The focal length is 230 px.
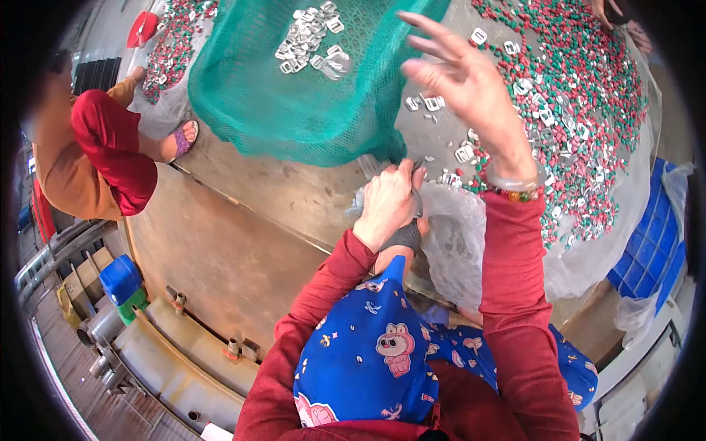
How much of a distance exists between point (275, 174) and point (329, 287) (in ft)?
1.087

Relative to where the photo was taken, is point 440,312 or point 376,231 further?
point 440,312

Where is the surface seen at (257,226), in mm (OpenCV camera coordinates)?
(-362, 8, 760)

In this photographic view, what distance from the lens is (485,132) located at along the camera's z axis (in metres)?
0.142

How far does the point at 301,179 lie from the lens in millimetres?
495

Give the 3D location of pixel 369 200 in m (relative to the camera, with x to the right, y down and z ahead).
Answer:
(0.017, -0.035, 0.322)

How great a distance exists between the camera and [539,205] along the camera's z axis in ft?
0.514

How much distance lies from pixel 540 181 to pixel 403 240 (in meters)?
0.318

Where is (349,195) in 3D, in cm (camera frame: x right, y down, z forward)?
(-1.9, -6.6, 50.5)

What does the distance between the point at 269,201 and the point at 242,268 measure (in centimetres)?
49.4

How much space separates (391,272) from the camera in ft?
0.942

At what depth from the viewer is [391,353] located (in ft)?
0.529

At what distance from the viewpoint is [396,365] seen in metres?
0.149

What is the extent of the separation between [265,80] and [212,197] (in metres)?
0.552

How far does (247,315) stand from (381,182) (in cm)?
105.9

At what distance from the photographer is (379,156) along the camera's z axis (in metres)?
0.401

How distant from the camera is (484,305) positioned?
248 millimetres

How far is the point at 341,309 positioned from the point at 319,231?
0.338m

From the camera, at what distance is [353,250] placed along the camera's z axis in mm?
293
